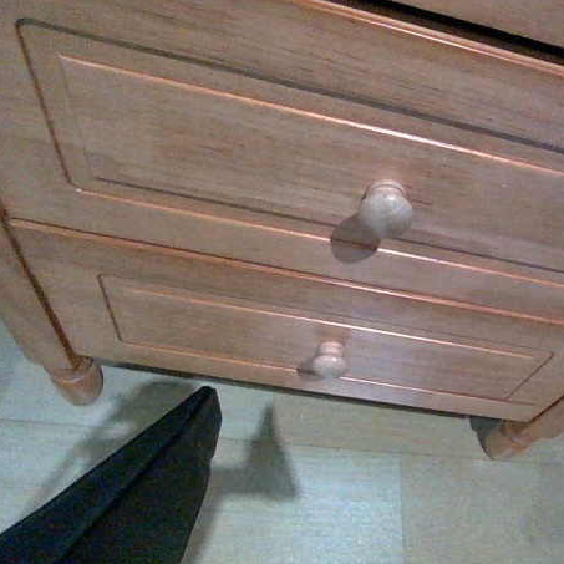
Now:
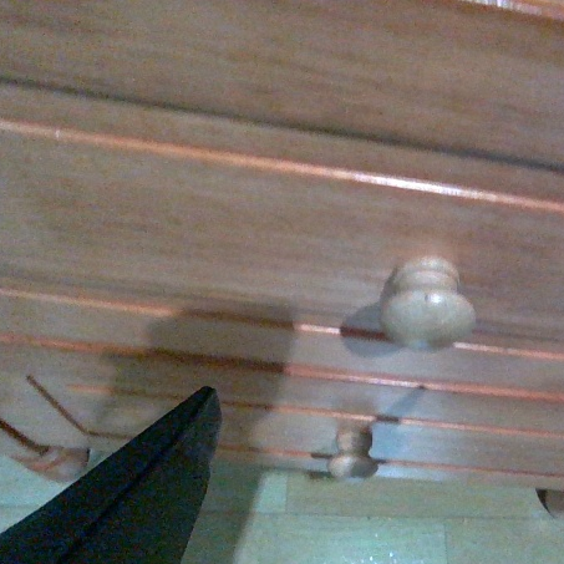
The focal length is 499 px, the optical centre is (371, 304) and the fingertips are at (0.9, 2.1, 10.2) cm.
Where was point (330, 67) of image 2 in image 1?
[339, 60]
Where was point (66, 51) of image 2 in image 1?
[207, 42]
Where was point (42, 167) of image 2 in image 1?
[172, 106]
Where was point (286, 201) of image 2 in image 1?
[308, 136]
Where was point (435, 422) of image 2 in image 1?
[392, 329]
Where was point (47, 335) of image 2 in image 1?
[129, 235]
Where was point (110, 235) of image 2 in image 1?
[198, 154]
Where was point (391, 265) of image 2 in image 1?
[365, 185]
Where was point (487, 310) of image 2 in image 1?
[424, 223]
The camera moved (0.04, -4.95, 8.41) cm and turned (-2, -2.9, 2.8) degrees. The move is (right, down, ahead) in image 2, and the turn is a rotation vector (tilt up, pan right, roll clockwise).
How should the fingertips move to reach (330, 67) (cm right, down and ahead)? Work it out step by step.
In image 1: (339, 60)
Lens distortion: small, but the point shifts too little to triangulate reliably
Depth by eye ≈ 8.6 cm
Right of the camera = (x - centre x) × depth / focal length = (330 - 371) × 8.6 / 499 = -0.7 cm
Down from the camera = (y - centre y) × depth / focal length = (67 - 304) × 8.6 / 499 = -4.1 cm
From the fingertips = (right, down, depth) - fingertips = (-0.7, -4.1, 8.6) - (0.9, 2.1, 10.2) = (-1.6, -6.2, -1.6) cm
Between the fingers? no
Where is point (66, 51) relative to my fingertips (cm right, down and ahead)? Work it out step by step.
In image 1: (207, 42)
Lens distortion: small
With the camera's turn undone = (207, 42) rotated by (2, 2.9, -2.8) degrees = (219, 32)
Parallax in x = 219 - 66 = 153 px
Pixels from centre = 219 - 371 = -152 px
Depth = (focal length × move right - pixels from centre × move ahead) / parallax = (499 × 0.04 - (-152) × 8.41) / 153 = (19.96 - (-1278.32)) / 153 = 1298.28 / 153 = 8.5 cm
Right of the camera = (x - centre x) × depth / focal length = (66 - 371) × 8.5 / 499 = -5.2 cm
Down from the camera = (y - centre y) × depth / focal length = (51 - 304) × 8.5 / 499 = -4.3 cm
From the fingertips = (right, down, depth) - fingertips = (-5.2, -4.3, 8.5) - (0.9, 2.1, 10.2) = (-6.1, -6.4, -1.7) cm
Between the fingers? no
